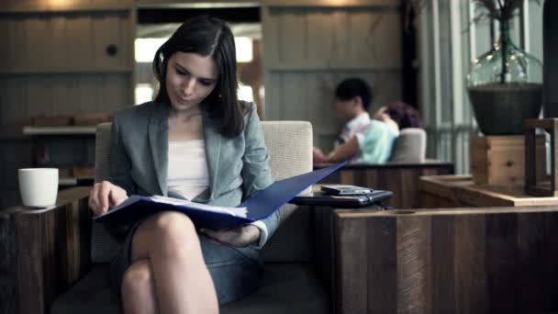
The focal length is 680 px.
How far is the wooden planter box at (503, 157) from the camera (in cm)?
223.4
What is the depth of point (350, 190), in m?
1.774
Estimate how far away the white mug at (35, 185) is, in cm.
165.9
